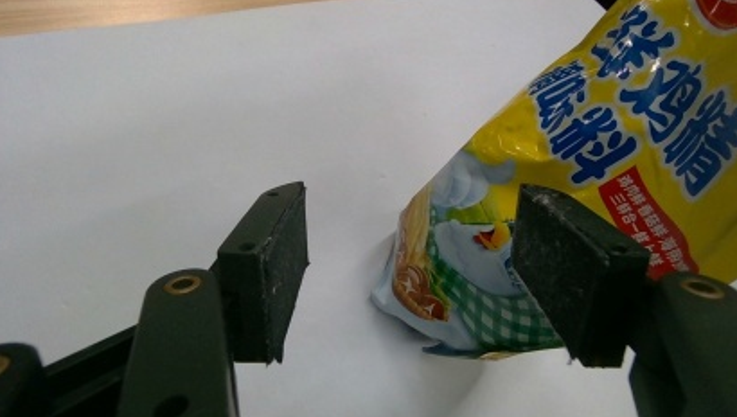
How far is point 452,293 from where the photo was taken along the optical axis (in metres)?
0.160

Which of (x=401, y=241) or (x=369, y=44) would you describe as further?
(x=369, y=44)

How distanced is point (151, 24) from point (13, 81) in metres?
0.084

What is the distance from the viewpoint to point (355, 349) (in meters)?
0.188

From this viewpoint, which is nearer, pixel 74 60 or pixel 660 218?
pixel 660 218

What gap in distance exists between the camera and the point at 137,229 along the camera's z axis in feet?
0.599

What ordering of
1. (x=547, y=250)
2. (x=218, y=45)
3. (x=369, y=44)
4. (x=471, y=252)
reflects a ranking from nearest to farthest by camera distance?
(x=547, y=250), (x=471, y=252), (x=218, y=45), (x=369, y=44)

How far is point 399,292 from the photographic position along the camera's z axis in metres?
0.176

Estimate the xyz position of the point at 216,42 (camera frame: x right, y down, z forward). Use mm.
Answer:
(-101, -110, 259)

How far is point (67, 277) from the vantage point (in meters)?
0.164

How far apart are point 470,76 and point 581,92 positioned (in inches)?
8.79

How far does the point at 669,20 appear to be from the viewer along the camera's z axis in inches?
4.61

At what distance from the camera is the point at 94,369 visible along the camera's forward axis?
63mm

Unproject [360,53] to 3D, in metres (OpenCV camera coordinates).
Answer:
(-0.006, -0.122, 0.304)

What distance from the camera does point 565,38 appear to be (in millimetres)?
449

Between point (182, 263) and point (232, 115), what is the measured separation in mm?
96

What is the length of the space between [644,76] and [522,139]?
0.041 meters

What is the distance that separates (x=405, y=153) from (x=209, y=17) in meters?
0.165

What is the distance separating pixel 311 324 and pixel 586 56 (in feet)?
0.525

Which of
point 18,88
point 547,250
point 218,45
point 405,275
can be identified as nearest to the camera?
point 547,250

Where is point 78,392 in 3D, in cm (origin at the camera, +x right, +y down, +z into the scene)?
(-4.5, 2.9, 6.1)

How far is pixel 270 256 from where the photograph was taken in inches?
3.00

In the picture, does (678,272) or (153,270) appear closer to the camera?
(678,272)
